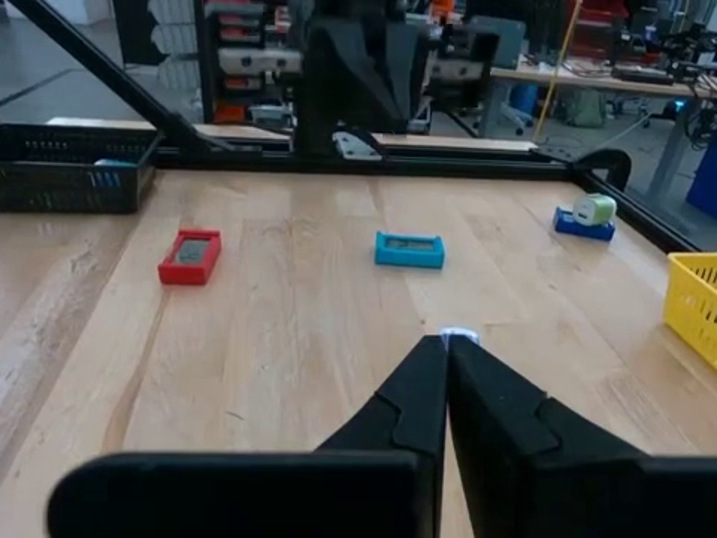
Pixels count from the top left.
Query: Which one is closer up, the point at [251, 422] or the point at [632, 183]? Use a full sentence.
Result: Of the two, the point at [251, 422] and the point at [632, 183], the one nearest the camera is the point at [251, 422].
Query: Which lies at a shorter distance from the camera: the point at [21, 93] or the point at [522, 238]? Use a full sentence.
Result: When the point at [21, 93] and the point at [522, 238] are compared by distance to the camera, the closer is the point at [522, 238].
Query: What's the distance to the point at [281, 175] from the camera position? (Unit: millimeters) No need to be exact. Use a full sentence.
Result: The camera is separated from the point at [281, 175] by 601 millimeters.
